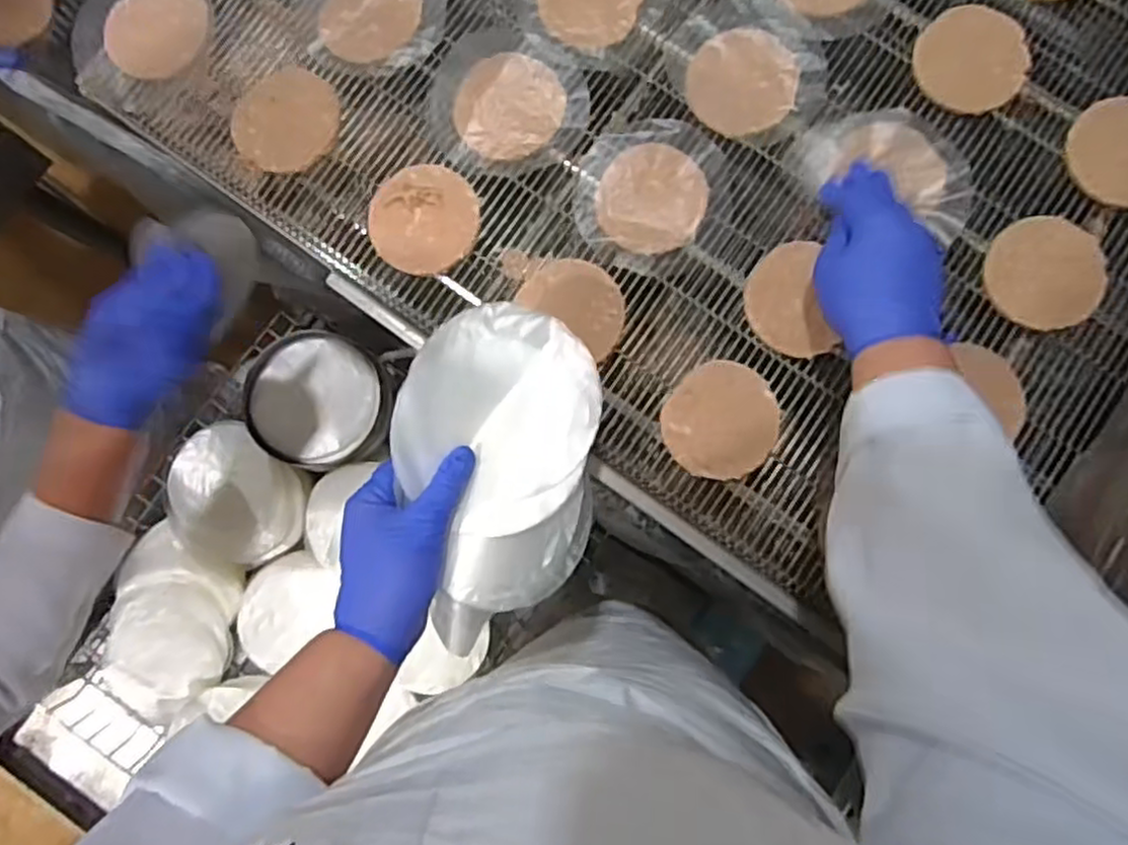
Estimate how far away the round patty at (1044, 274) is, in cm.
54.8
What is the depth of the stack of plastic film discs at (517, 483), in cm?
46.2
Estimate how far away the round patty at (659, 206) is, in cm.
56.6
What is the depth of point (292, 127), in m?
0.58
